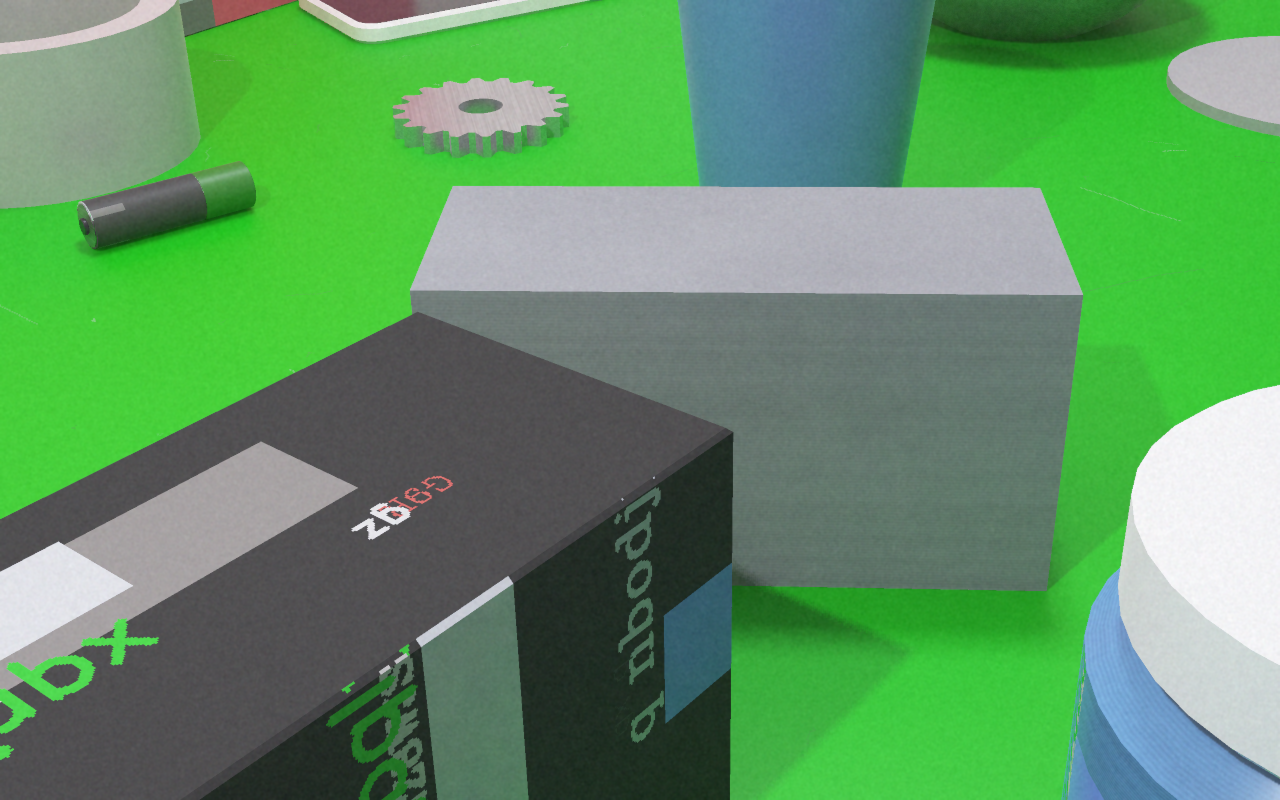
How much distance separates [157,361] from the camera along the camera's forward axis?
1.364 feet

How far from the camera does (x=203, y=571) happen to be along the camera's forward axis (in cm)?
20.7

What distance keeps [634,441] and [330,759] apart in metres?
0.067

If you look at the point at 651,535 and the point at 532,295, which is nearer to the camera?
the point at 651,535

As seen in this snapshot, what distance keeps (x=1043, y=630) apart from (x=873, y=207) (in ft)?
0.291

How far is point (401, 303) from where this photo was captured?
442 mm

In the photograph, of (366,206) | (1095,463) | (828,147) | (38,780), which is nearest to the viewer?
(38,780)

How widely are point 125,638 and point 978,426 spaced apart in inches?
6.61

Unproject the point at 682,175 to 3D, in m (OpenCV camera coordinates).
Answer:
(0.013, -0.071, 0.518)

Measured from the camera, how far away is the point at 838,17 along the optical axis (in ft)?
1.342

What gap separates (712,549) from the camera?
24.2 centimetres

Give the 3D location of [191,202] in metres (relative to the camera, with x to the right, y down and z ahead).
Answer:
(-0.132, -0.058, 0.484)

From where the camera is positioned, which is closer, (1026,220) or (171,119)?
(1026,220)

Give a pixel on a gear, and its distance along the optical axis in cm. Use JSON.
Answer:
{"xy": [481, 117], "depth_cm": 54.7}

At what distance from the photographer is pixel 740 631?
0.315m

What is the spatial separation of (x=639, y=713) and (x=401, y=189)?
0.999 feet

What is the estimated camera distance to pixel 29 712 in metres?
0.184

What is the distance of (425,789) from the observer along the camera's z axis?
20.3 cm
